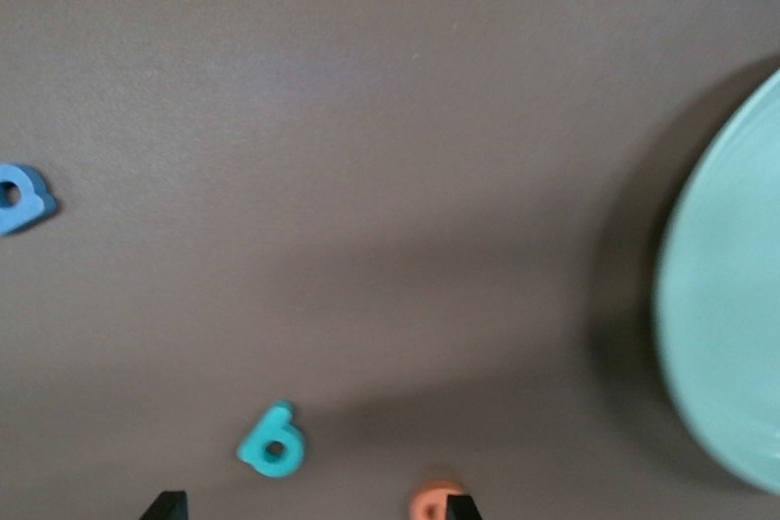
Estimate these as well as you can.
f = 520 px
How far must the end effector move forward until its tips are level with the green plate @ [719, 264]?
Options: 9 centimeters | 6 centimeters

6 centimeters

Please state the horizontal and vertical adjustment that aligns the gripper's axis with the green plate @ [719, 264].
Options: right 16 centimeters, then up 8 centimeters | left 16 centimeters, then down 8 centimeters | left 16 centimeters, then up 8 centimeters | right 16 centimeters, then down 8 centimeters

right 16 centimeters, then up 8 centimeters

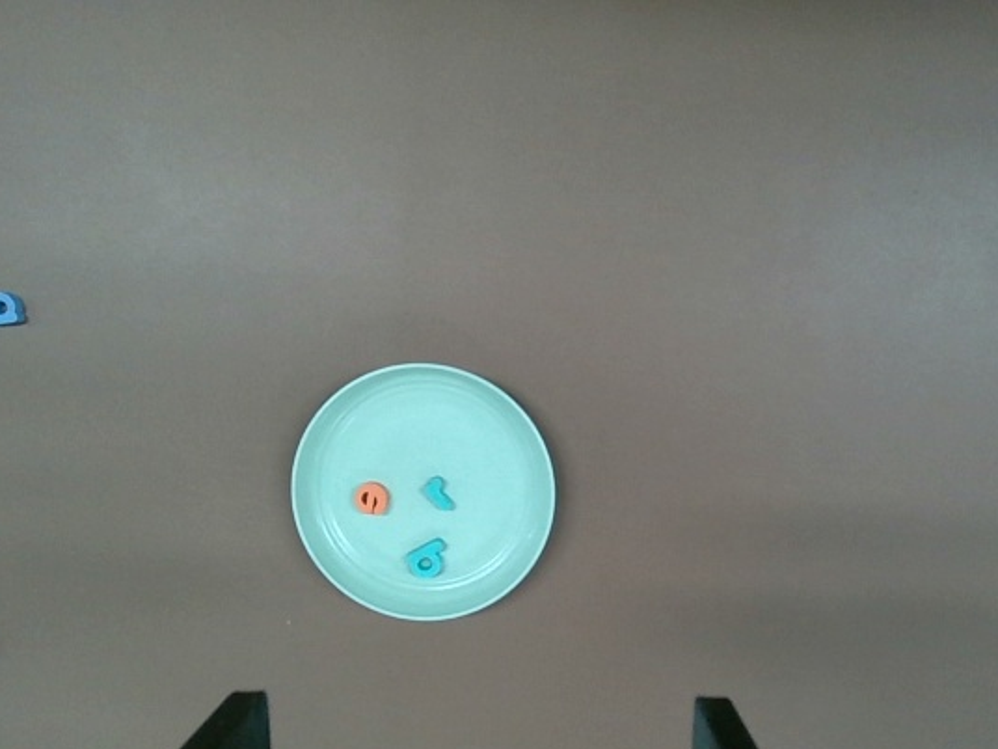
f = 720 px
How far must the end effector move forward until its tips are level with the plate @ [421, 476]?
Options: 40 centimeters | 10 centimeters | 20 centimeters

40 centimeters

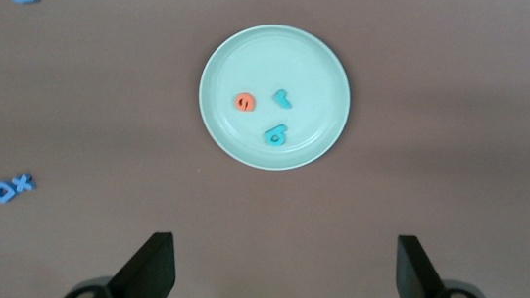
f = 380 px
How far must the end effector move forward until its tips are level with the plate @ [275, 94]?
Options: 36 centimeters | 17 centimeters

36 centimeters

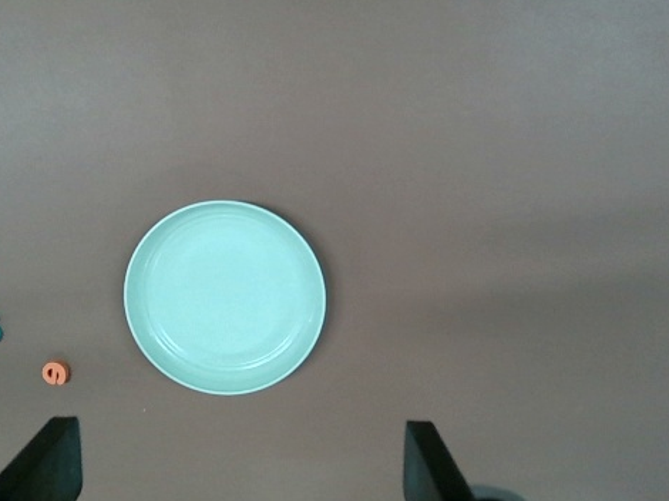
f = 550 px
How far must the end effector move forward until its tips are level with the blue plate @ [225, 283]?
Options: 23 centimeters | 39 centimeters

39 centimeters

